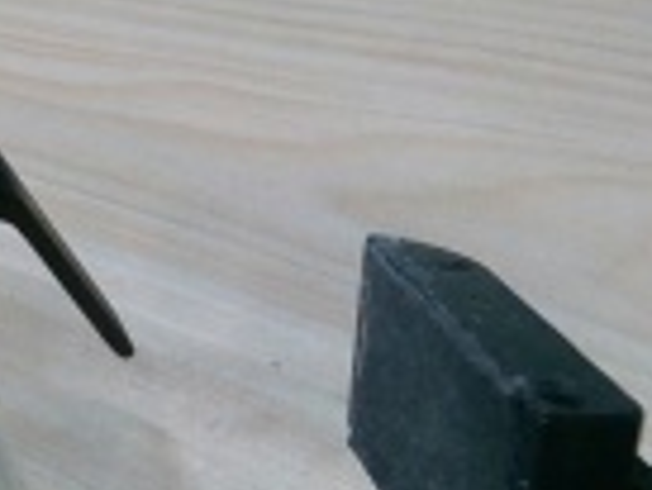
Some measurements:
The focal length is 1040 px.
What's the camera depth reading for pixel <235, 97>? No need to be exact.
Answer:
approx. 11 inches
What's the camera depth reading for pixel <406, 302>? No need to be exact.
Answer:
approx. 4 inches
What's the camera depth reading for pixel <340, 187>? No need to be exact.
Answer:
approx. 10 inches
